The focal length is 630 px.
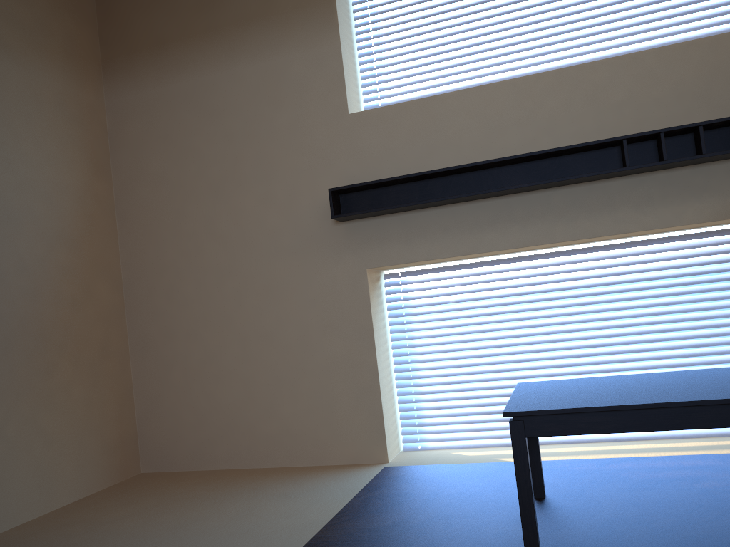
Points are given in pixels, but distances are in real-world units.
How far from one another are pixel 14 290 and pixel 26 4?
2108 millimetres

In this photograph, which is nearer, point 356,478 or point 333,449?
point 356,478

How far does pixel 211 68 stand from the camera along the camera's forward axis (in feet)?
16.2

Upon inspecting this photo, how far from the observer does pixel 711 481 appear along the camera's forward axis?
3.30 m

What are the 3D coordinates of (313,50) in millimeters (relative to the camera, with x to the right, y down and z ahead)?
(-383, -1782, 4689)

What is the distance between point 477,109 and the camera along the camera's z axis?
432cm

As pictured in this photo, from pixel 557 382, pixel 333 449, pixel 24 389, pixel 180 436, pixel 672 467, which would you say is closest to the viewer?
pixel 557 382

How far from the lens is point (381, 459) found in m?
4.52

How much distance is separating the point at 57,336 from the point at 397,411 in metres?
2.53

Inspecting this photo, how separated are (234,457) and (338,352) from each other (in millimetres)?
1191

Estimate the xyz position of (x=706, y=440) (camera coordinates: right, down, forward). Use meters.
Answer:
(2.23, 0.98, 4.13)

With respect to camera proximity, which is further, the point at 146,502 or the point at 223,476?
the point at 223,476

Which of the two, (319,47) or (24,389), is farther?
(319,47)

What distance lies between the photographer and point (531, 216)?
4215 millimetres

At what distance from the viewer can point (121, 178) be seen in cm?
519

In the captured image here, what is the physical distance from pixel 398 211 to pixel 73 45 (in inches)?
115

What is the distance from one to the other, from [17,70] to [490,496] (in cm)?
420

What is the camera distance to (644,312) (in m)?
4.34

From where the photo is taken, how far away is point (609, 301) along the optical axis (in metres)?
4.39

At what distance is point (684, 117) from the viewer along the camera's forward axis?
3940mm

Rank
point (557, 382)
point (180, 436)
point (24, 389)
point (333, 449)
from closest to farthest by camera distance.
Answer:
point (557, 382) → point (24, 389) → point (333, 449) → point (180, 436)

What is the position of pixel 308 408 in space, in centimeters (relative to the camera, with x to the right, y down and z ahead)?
(-42, 88, 469)

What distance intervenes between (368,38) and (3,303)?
3234 millimetres
